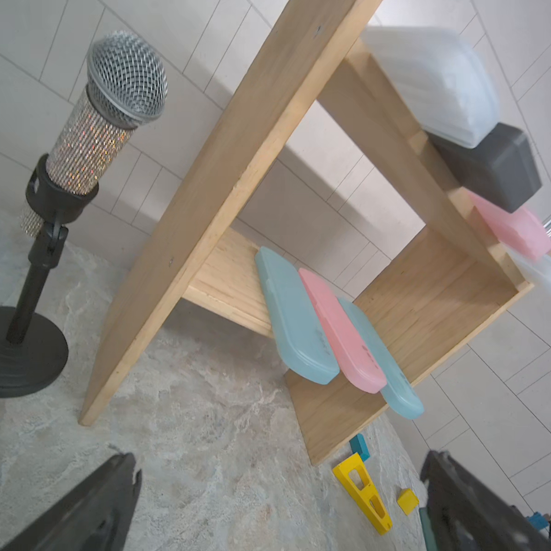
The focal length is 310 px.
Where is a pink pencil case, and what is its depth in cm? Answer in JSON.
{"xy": [360, 368], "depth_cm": 35.8}
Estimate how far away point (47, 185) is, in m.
0.26
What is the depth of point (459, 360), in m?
0.85
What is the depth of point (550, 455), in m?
0.67
